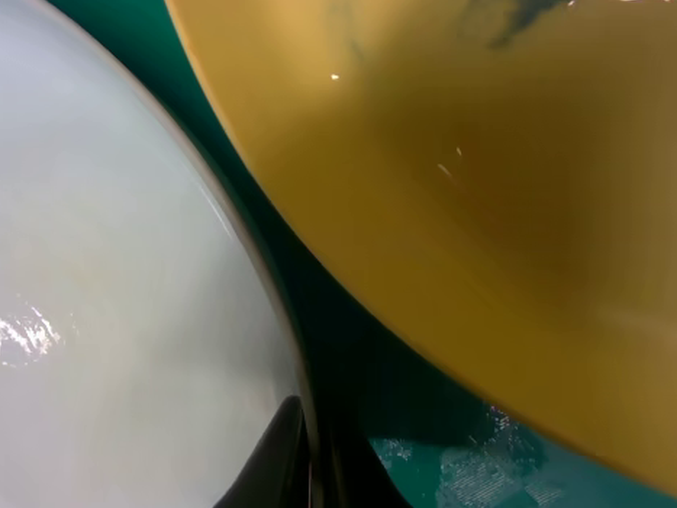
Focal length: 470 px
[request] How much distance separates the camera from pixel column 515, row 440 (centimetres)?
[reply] 9.1
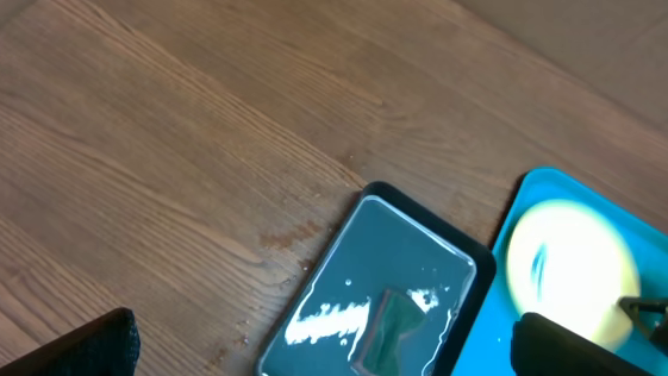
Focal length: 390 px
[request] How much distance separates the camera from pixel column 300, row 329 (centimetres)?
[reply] 42.7
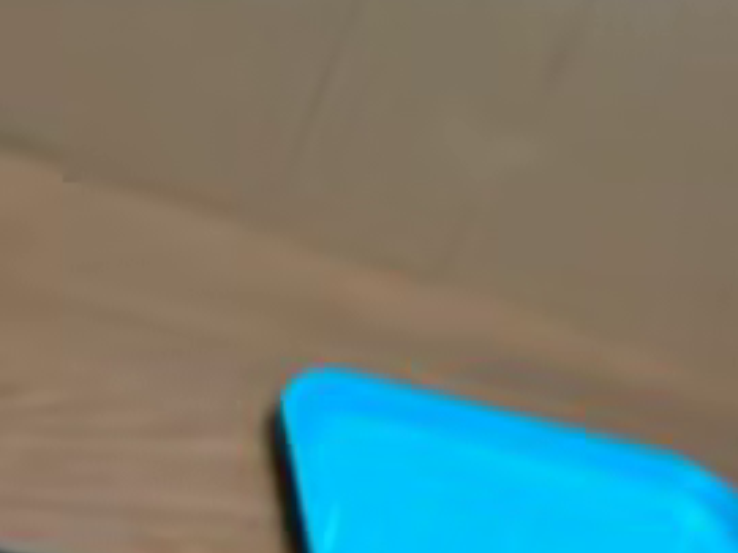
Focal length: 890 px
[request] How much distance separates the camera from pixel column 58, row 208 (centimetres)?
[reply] 52.4
